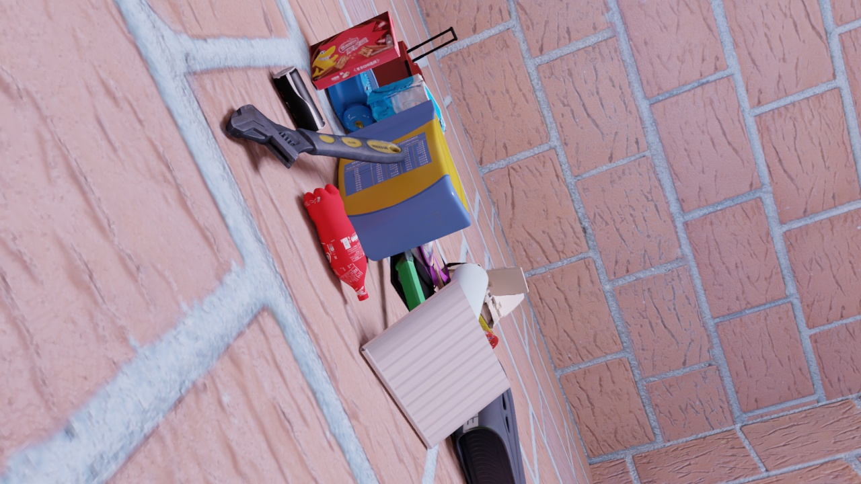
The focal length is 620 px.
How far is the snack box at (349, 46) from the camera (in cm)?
91.0
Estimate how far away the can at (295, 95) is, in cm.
76.4
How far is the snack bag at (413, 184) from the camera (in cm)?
86.3
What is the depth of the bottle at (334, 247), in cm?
71.9
